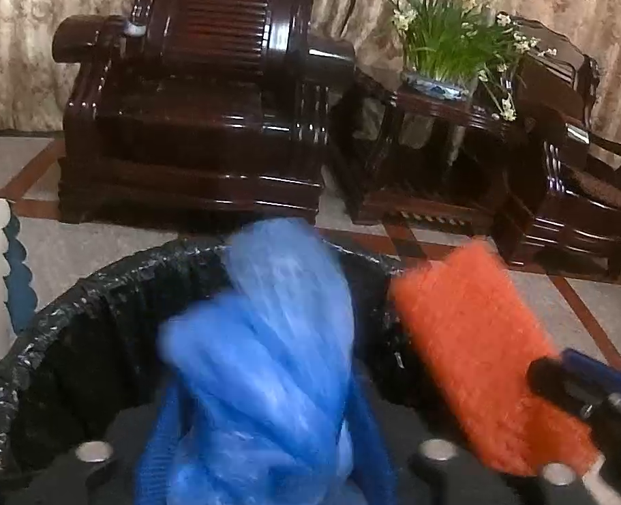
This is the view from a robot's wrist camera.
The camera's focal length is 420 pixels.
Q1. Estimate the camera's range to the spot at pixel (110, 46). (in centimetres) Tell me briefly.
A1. The spot at pixel (110, 46) is at a depth of 97.9 cm.

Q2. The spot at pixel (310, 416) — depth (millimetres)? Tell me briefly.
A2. The spot at pixel (310, 416) appears at a camera distance of 94 mm.

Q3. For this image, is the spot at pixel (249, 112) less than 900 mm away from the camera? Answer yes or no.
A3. No

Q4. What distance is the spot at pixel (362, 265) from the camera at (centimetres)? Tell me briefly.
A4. The depth of the spot at pixel (362, 265) is 31.7 cm.

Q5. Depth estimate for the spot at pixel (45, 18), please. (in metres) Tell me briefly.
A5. Measured from the camera, the spot at pixel (45, 18) is 1.406 m away.

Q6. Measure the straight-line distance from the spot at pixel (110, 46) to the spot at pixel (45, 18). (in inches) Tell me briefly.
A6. The distance from the spot at pixel (110, 46) to the spot at pixel (45, 18) is 35.9 in.

